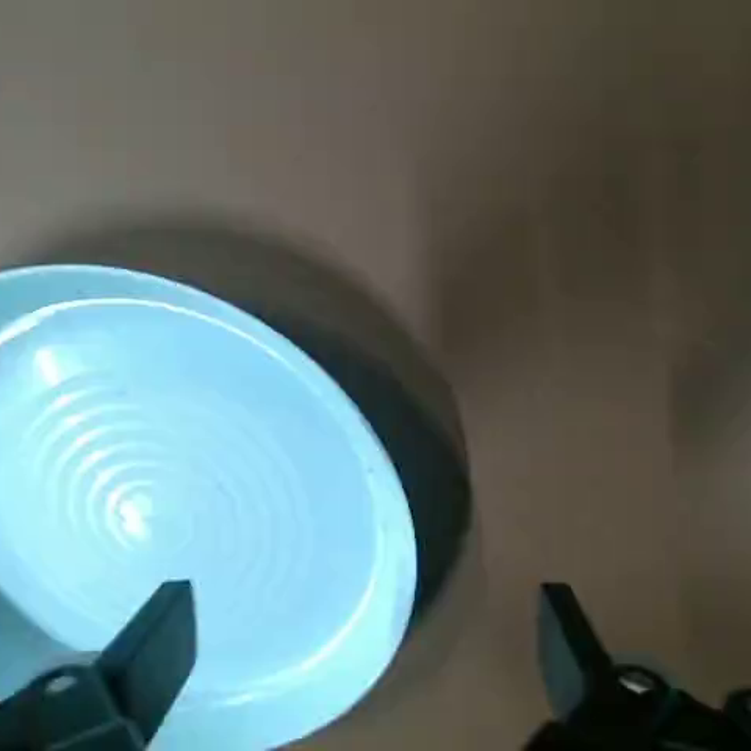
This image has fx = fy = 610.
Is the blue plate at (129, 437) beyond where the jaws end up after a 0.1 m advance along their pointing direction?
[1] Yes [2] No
2

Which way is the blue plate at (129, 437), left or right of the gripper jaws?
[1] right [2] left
2

